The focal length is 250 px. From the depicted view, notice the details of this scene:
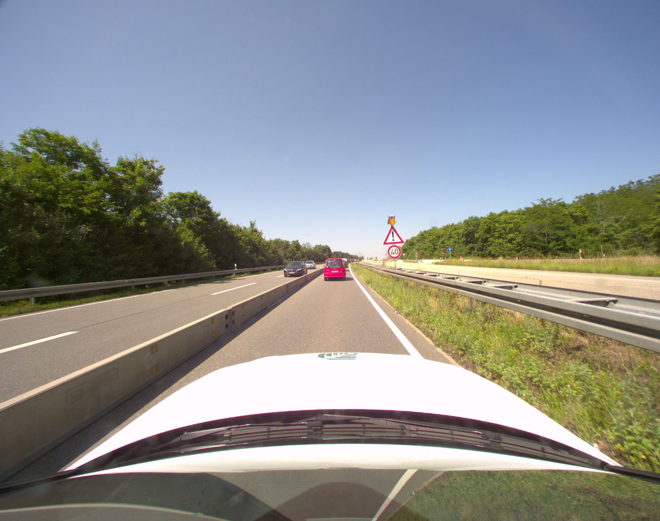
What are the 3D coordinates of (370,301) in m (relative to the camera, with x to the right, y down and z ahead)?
(1.30, 1.53, 9.02)

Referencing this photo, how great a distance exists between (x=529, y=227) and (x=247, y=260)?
4451cm

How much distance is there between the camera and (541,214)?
41271 millimetres

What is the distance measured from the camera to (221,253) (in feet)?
90.6

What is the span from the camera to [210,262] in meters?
23.7

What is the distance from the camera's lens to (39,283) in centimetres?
985

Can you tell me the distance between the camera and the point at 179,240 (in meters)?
19.0

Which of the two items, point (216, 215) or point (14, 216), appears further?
point (216, 215)

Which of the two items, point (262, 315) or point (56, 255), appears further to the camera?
point (56, 255)

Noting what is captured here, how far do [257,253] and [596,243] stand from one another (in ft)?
179

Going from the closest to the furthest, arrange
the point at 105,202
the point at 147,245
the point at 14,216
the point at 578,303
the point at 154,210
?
1. the point at 578,303
2. the point at 14,216
3. the point at 105,202
4. the point at 147,245
5. the point at 154,210

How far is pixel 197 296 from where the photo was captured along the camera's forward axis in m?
11.1

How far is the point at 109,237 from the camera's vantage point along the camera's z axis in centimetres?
1320

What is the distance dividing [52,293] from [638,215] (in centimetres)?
6139

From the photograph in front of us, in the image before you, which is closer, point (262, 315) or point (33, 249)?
point (262, 315)

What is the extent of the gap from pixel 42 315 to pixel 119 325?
372cm

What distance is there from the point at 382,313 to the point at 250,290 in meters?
8.38

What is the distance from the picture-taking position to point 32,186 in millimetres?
10758

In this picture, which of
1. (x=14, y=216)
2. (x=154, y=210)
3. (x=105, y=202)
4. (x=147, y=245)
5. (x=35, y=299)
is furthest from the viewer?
(x=154, y=210)

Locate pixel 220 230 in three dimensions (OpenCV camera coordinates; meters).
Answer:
(-13.77, -3.45, 29.85)

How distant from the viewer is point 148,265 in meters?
14.9

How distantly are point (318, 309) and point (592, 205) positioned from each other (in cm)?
6023

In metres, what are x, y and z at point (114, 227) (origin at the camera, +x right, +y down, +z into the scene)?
(-11.85, -1.71, 13.29)
